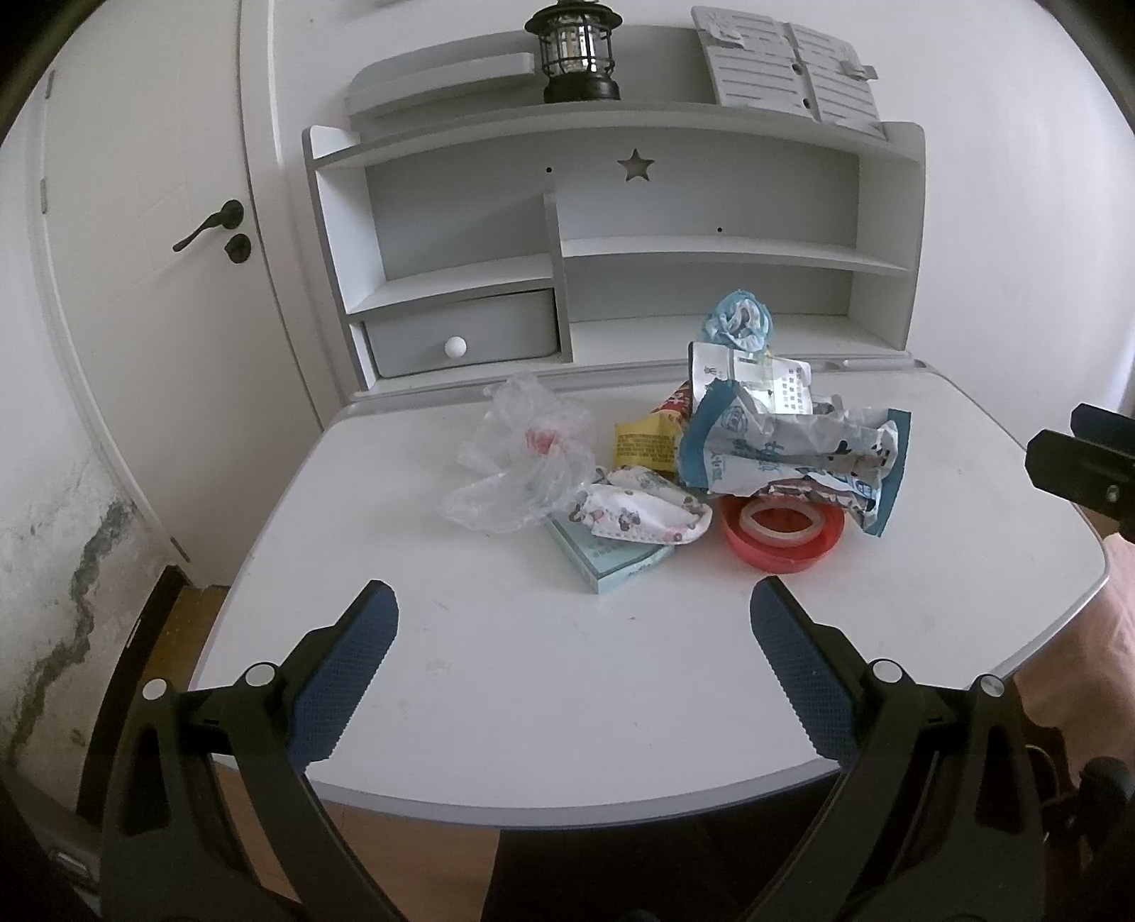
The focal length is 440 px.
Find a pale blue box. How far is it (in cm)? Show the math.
Pixel: (609, 563)
Opposite edges: (593, 593), (609, 539)
Size in pixels = sqrt((609 - 593)^2 + (593 - 539)^2) = 56 px
Actual size ≈ 3.4 cm
Distance = focal length * actual size / size in pixels = 440 * 3.4 / 56 = 26.7 cm
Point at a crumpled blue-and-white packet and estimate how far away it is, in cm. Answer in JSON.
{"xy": [788, 446], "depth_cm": 24.1}
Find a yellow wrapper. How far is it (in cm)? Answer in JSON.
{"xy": [642, 442], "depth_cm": 30.9}
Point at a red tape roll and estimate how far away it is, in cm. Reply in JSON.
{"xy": [784, 529], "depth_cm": 25.4}
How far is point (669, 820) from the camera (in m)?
0.138
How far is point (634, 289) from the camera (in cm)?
58.1
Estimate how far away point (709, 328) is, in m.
0.308
